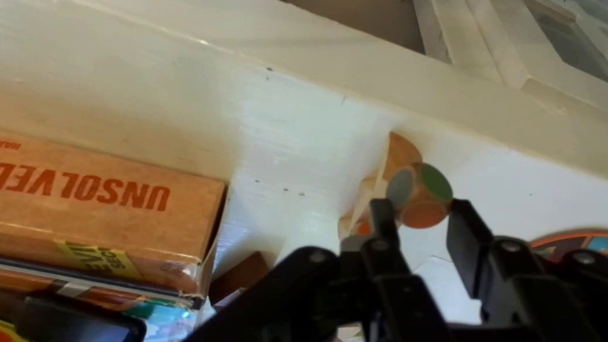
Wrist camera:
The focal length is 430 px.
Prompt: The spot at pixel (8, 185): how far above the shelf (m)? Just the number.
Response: 0.034

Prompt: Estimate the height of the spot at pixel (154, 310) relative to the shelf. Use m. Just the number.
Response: 0.061

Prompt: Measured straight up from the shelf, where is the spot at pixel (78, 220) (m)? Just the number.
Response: 0.044

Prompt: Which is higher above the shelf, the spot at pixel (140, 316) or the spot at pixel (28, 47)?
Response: spot at pixel (140, 316)

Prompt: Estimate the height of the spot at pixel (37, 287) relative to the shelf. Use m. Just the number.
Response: 0.061

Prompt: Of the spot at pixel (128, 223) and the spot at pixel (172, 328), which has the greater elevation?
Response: spot at pixel (172, 328)

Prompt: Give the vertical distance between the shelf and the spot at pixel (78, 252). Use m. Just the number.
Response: 0.053

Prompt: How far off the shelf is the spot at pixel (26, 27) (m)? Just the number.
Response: 0.000

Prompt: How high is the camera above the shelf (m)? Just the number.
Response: 0.159

